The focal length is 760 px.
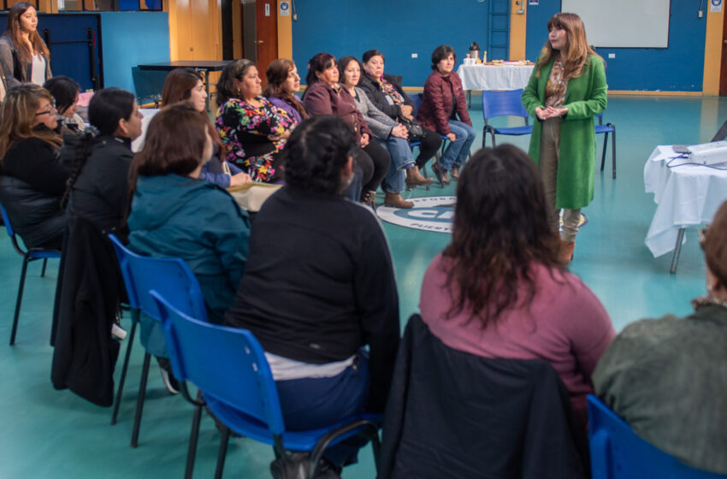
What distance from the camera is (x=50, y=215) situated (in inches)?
134

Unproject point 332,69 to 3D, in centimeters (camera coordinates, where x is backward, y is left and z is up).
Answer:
(-533, 22, 118)

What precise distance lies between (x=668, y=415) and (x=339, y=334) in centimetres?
83

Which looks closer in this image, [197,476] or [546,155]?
[197,476]

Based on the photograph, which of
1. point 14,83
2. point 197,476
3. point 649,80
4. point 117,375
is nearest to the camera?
point 197,476

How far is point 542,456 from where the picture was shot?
4.84ft

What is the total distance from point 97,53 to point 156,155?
7707 mm

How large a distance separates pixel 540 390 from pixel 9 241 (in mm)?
4458

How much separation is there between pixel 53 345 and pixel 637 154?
6.73 metres

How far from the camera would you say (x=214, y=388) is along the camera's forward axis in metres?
1.87

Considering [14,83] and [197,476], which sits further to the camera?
[14,83]

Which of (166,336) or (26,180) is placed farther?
(26,180)

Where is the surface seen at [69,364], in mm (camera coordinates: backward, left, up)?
(-2748, 1056, -450)

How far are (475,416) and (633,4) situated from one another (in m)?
15.5

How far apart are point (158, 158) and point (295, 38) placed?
15.1 meters

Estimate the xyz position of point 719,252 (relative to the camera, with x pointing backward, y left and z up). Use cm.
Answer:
(-127, -59, -2)

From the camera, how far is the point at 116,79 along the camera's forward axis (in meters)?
10.9

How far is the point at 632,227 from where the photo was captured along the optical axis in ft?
17.5

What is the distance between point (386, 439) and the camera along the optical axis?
1676 mm

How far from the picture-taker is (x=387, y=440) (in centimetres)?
167

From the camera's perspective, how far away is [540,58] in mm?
4246

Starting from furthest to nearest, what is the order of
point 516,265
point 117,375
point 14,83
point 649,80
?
point 649,80 → point 14,83 → point 117,375 → point 516,265

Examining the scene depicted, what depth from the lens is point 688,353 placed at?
4.17 feet
